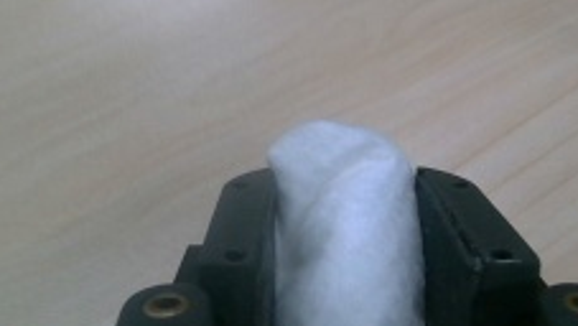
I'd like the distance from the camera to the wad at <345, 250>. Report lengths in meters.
I'd say 0.092m.
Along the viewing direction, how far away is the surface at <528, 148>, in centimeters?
It's roughly 16.8cm from the lens.
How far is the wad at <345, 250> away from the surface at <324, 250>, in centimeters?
0.3cm
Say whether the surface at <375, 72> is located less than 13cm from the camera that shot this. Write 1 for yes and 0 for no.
0
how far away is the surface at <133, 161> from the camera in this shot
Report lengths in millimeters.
Approximately 155mm.
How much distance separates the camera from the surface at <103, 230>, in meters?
It's 0.143m away.
